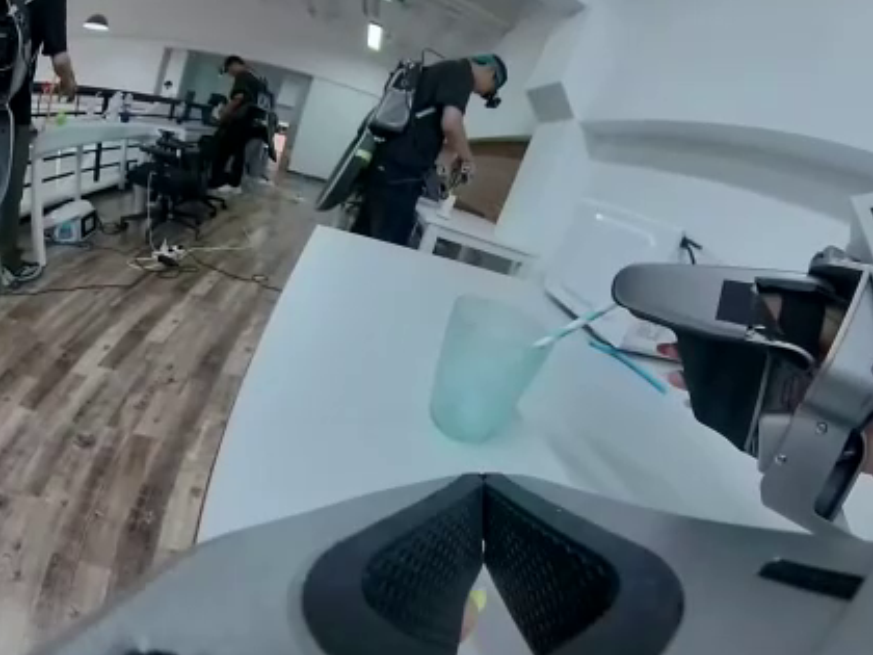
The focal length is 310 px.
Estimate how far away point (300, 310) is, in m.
0.30
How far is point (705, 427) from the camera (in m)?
0.42
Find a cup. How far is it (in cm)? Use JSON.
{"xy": [487, 369], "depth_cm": 20.2}
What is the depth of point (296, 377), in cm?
22.0
